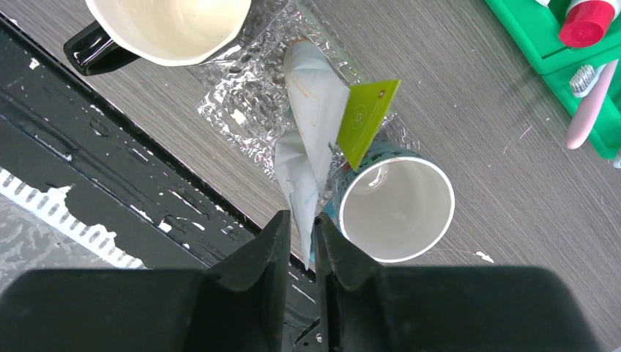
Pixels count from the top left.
Moving straight along its axis, the tool tip reaches the level of the red-capped toothpaste tube after 5.9 in.
The distance from the camera to the pink toothbrush is 9.6 in.
The left-right offset of the red-capped toothpaste tube with respect to the end effector is 8.0 in right.
With respect to the gripper tips, the lateral displacement of the pink toothbrush is 8.7 in right.
